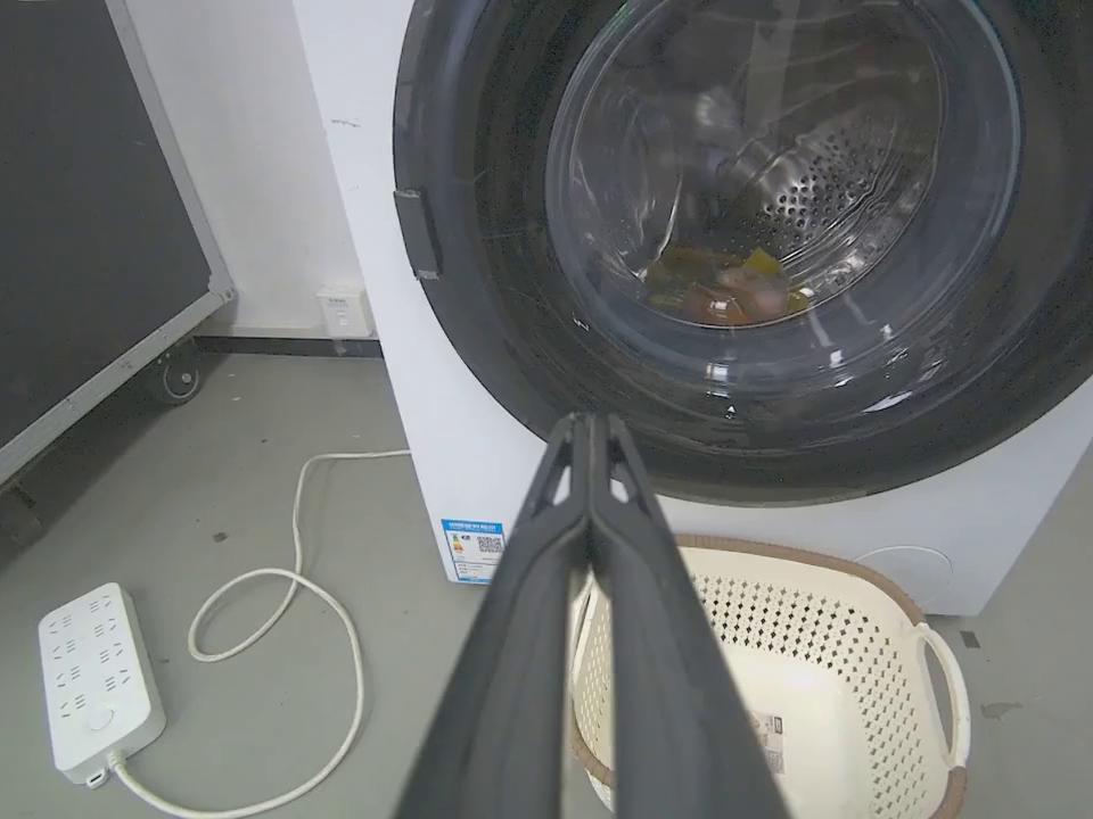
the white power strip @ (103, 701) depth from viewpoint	57.1 centimetres
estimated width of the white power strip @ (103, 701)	11.3 centimetres
